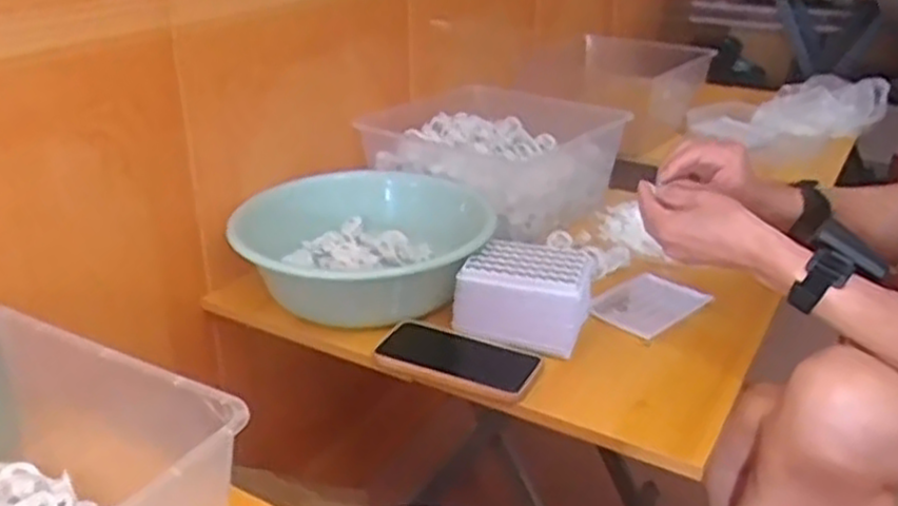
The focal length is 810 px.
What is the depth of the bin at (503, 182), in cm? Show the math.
Edge pixels: (352, 124), (611, 172)
True size ≈ 37.9 cm
Size in pixels = √((611 - 352)² + (172 - 124)²) = 263 px
Depth = focal length · true size / size in pixels = 810 · 37.9 / 263 = 116.7 cm
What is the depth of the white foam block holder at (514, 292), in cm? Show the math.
Edge pixels: (455, 287), (590, 306)
True size ≈ 14.5 cm
Size in pixels = √((590 - 455)² + (306 - 287)²) = 136 px
Depth = focal length · true size / size in pixels = 810 · 14.5 / 136 = 86.4 cm
